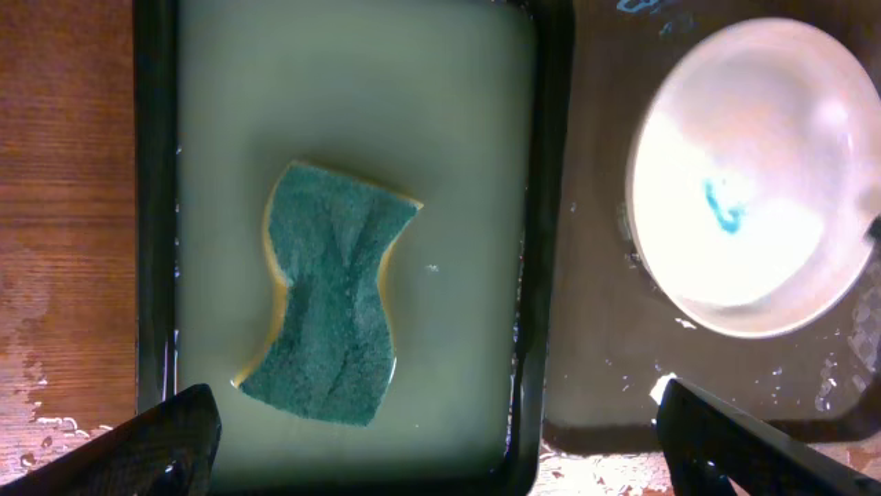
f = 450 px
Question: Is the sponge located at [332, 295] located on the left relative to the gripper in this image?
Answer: Yes

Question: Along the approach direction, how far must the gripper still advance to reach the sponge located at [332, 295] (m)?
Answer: ~0.116 m

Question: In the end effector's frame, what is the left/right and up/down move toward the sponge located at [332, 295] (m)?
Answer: Left by 0.054 m and down by 0.045 m

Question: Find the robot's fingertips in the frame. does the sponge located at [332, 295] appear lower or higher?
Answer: Higher

